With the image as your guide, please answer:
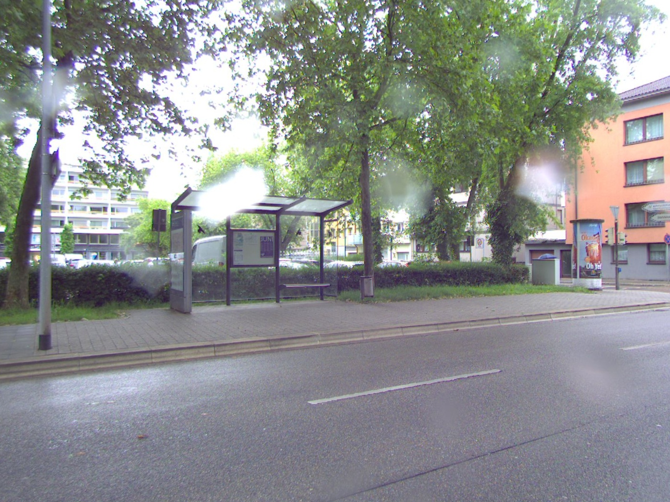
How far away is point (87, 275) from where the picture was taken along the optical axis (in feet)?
40.6

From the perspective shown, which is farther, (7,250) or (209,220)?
(209,220)

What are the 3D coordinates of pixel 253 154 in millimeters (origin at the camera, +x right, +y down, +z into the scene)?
(-7497, -8584, 42867)

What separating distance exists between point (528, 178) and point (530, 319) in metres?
11.0

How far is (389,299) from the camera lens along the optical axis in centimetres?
1361

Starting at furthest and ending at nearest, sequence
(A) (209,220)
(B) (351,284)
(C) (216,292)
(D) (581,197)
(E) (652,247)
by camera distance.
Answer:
(A) (209,220) → (D) (581,197) → (E) (652,247) → (B) (351,284) → (C) (216,292)

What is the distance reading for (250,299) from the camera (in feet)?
43.2

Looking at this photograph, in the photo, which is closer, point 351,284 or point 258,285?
point 258,285

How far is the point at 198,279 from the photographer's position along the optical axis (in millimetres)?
14219

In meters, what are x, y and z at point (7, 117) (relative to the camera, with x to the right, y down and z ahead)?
(-14.56, -5.72, 20.22)

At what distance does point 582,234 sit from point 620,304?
8964mm

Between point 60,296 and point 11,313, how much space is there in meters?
2.39

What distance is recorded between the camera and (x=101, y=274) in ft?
41.1

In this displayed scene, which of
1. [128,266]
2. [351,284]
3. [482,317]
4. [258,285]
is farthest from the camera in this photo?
[351,284]

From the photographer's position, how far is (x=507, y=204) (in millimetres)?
21189

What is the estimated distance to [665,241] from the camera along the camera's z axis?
3142 centimetres

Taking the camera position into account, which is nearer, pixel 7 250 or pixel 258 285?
pixel 7 250

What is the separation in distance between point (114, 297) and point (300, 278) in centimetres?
601

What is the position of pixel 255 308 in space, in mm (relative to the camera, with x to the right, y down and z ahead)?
(-1919, 1319, 11196)

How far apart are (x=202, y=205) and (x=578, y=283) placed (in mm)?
15390

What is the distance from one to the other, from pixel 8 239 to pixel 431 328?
9.80m

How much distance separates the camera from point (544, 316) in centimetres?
1215

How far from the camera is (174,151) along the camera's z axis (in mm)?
13897
